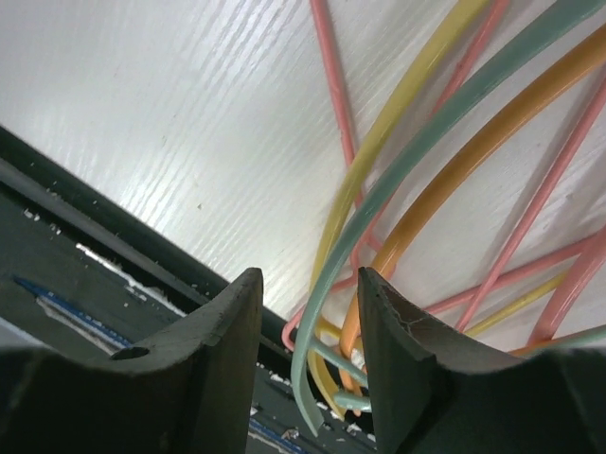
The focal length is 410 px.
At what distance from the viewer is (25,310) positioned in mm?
286

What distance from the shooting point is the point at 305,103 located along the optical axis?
0.167m

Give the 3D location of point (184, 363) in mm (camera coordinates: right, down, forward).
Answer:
(-19, 22, 65)

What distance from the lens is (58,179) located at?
235mm

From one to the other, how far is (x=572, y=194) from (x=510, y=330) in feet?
0.260

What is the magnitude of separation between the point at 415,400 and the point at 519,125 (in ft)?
0.320

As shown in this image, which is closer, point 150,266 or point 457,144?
point 457,144

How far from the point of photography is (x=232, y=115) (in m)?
0.178

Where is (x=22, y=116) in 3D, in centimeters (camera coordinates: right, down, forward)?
(-13.9, -5.5, 20.5)

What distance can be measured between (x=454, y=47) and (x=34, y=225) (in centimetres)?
24.1

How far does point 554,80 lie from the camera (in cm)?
11.6

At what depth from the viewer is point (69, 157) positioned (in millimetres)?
212

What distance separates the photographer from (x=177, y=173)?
0.202m

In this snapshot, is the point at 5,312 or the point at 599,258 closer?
the point at 599,258

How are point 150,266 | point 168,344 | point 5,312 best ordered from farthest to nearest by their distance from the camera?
point 5,312, point 150,266, point 168,344

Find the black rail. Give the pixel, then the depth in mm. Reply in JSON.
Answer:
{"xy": [55, 273], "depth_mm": 261}

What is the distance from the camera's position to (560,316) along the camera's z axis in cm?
17.7

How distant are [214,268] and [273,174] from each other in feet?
0.236

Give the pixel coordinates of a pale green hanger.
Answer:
(444,124)
